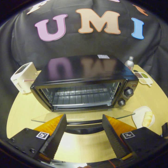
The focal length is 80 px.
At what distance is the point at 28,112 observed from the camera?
32.0cm

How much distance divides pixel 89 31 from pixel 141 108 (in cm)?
68.9

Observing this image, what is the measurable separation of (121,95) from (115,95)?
0.024 metres

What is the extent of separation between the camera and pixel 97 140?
21.5 centimetres

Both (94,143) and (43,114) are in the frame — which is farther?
(43,114)

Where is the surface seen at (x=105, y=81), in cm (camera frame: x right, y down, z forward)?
(5.9, -0.8, 20.5)

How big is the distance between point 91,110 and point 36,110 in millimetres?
294

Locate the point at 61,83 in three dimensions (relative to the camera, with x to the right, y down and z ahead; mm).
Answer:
(-60, -2, 199)

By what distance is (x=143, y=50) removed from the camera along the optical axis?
0.540 metres

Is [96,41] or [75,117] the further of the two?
[96,41]

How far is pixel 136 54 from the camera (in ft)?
1.935

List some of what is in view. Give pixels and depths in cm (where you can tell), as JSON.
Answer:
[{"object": "white toaster", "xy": [24, 77], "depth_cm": 36.1}, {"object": "white plate", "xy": [137, 114], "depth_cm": 27.7}, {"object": "small divided dish", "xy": [143, 79], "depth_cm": 46.9}, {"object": "black toaster oven", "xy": [85, 81], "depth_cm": 20.1}, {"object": "glass door", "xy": [82, 115]}, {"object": "wire rack", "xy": [81, 94]}]

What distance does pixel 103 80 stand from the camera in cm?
20.4

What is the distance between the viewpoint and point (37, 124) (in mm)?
269

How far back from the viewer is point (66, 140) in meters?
0.222

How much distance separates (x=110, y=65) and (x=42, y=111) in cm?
40.1

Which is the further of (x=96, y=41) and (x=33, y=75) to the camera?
(x=96, y=41)

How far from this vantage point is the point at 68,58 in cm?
32.9
